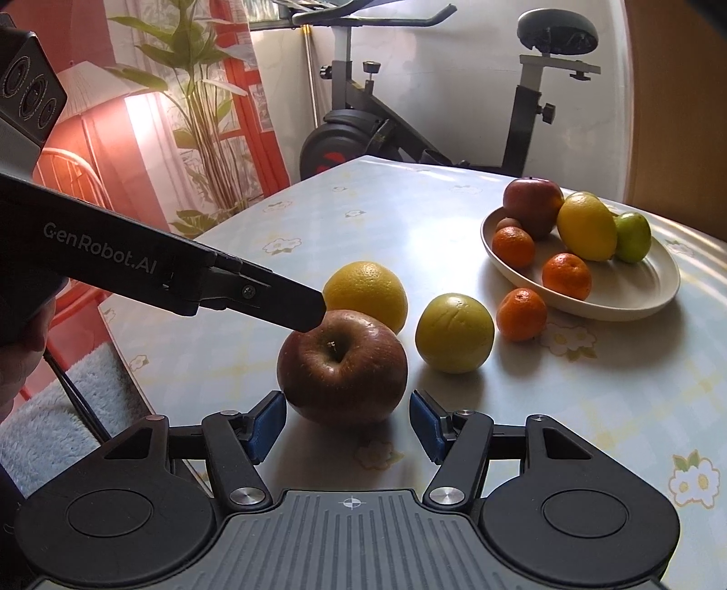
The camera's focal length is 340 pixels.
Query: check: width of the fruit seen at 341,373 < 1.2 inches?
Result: nope
